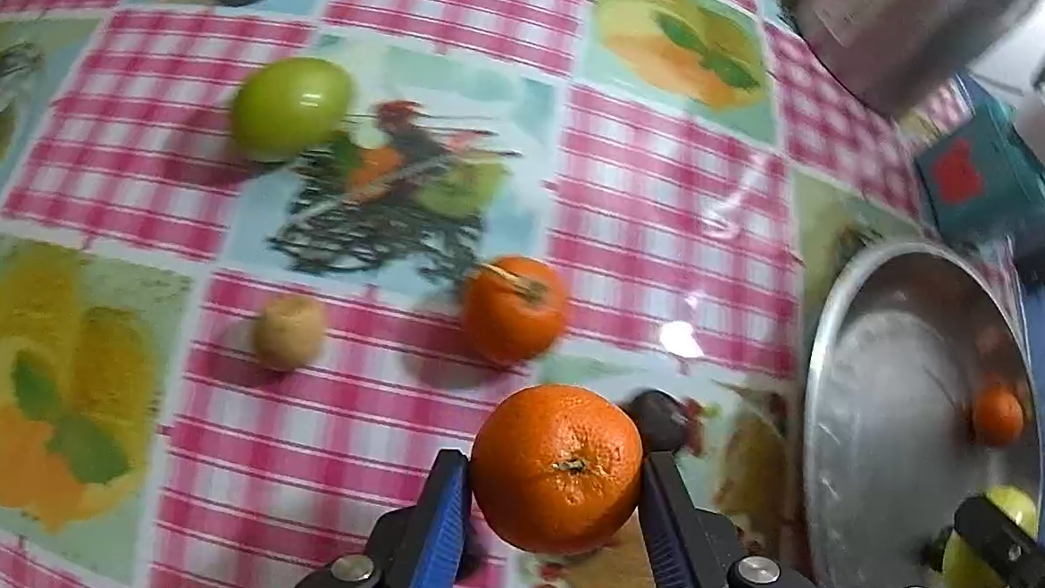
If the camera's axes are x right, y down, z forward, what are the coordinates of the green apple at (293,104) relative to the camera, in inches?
[-3.5, -3.0, 6.6]
